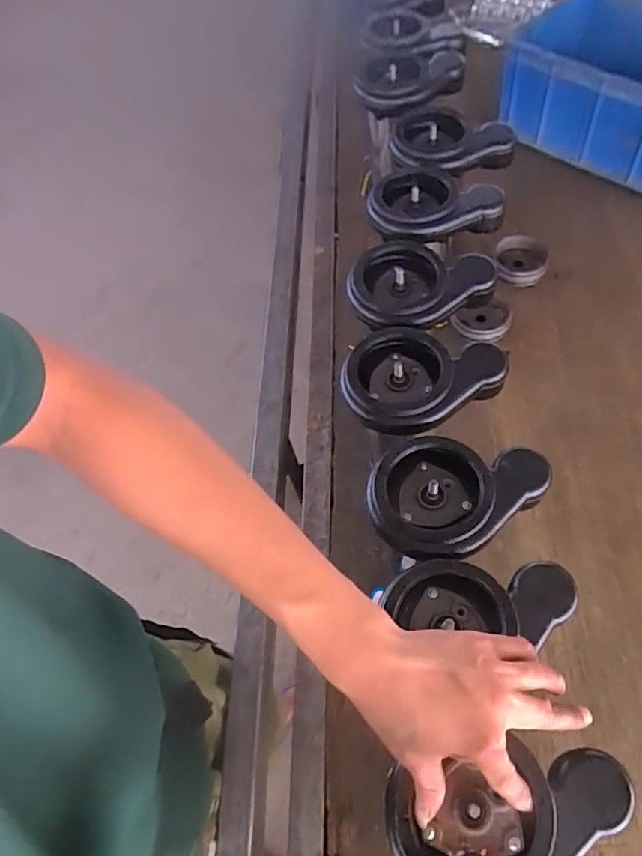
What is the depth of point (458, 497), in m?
0.463
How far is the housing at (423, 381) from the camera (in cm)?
53.7
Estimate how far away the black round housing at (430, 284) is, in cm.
60.1
